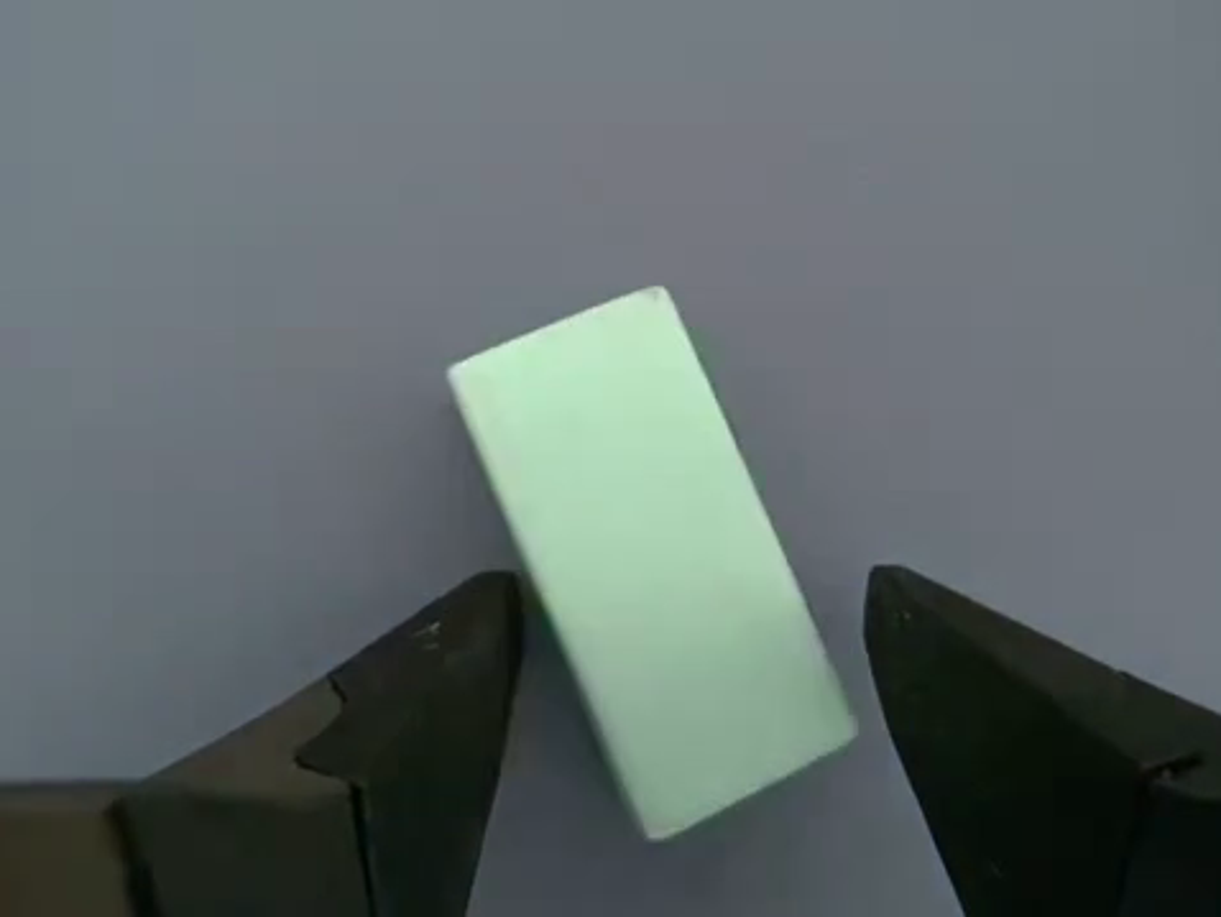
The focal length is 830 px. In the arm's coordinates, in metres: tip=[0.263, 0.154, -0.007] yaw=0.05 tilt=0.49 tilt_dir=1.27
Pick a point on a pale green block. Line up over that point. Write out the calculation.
Pale green block: pixel (652, 547)
Where the gripper would land: (686, 612)
Error right in the picture ≈ -0.009 m
Error up in the picture ≈ 0.007 m
Picture right, in the arm's axes = (cos(yaw), sin(yaw)) = (cos(0.05), sin(0.05)) = (0.999, 0.050)
Picture up, in the arm's axes = (-sin(yaw), cos(yaw)) = (-0.050, 0.999)
Move = error right · picture right + error up · picture up = -0.009 · (0.999, 0.050) + 0.007 · (-0.050, 0.999) = (-0.009, 0.007) m
Target = tip + move = (0.263, 0.154) + (-0.009, 0.007) = (0.254, 0.161) m
Length of the move = √((-0.009)² + 0.007²) = 0.011 m
Lined up to begin with (within 0.02 m)? 0.011 < 0.02, so yes
